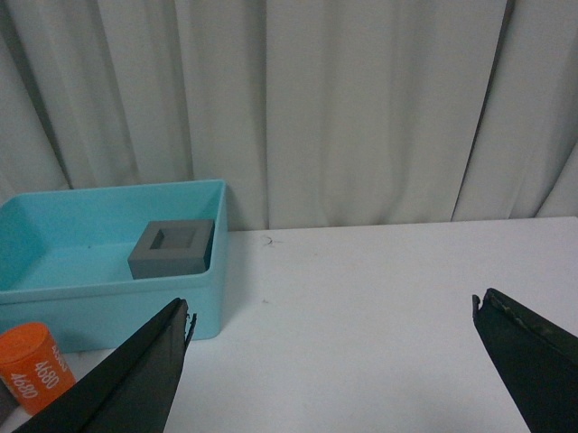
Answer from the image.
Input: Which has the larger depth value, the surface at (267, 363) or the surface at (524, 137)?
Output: The surface at (524, 137), it's more distant.
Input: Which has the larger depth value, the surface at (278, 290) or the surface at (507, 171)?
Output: The surface at (507, 171), it's more distant.
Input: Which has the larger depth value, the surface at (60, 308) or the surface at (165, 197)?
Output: The surface at (165, 197), it's more distant.
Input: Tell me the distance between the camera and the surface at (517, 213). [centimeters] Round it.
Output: Its depth is about 64 cm.
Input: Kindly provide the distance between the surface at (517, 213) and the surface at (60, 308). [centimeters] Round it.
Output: I'd say 71 cm.
